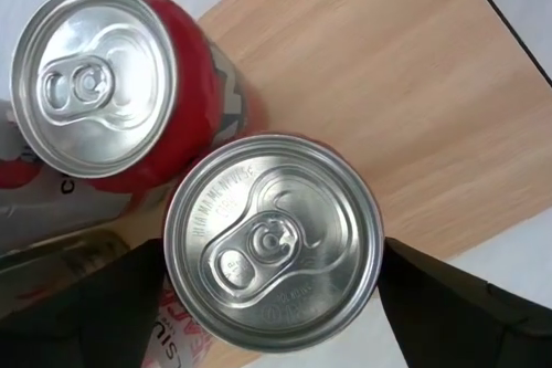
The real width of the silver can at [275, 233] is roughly 0.055 metres.
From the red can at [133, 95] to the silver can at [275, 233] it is 0.053 metres.
